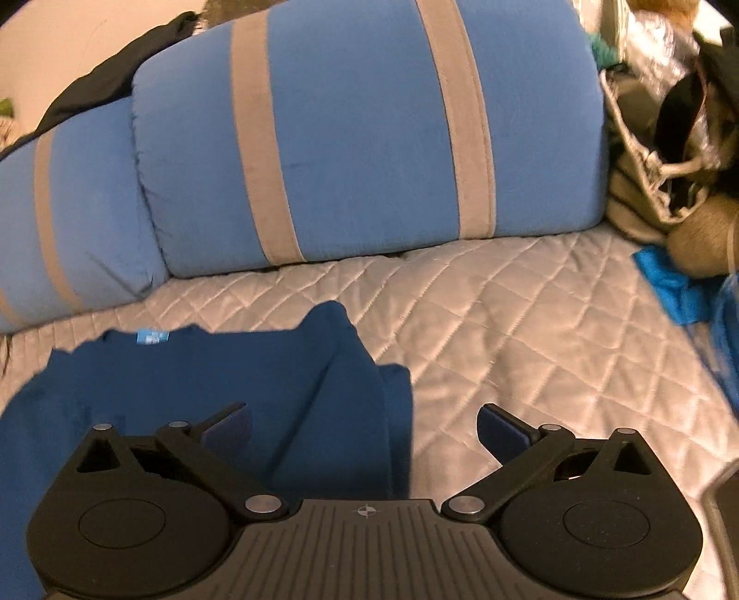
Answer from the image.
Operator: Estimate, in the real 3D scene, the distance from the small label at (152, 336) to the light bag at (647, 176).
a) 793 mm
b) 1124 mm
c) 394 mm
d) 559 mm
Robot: d
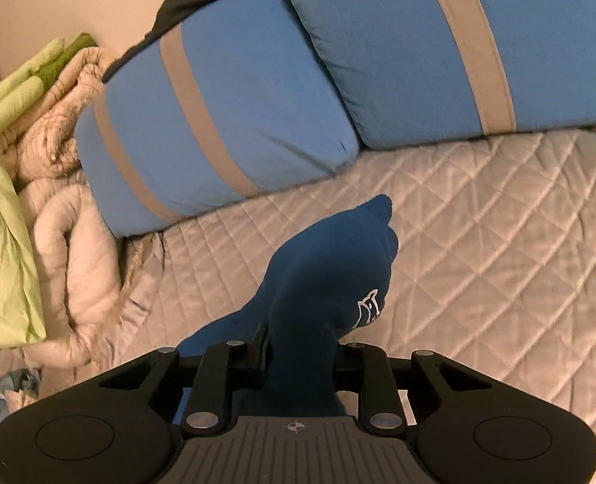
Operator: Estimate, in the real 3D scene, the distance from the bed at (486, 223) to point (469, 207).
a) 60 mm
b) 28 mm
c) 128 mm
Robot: b
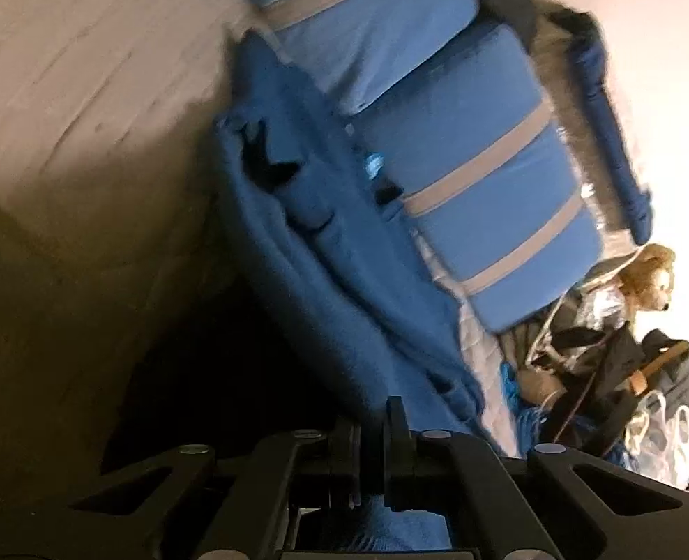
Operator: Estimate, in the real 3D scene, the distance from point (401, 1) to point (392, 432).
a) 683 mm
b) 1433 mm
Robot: a
